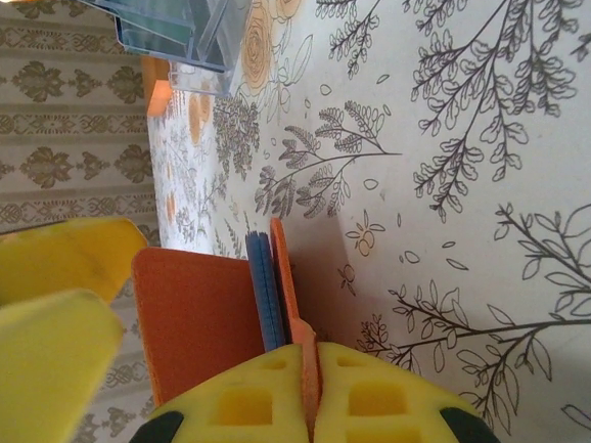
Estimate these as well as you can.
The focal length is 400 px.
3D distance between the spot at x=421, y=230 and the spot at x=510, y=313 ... 2.7 cm
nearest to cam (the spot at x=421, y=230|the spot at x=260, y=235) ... the spot at x=421, y=230
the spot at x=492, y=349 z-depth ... 7.7 cm
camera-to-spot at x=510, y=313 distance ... 7.3 cm
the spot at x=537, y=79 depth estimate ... 6.3 cm
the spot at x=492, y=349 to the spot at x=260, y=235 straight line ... 6.6 cm
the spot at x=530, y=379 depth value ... 7.0 cm
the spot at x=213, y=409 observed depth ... 6.5 cm
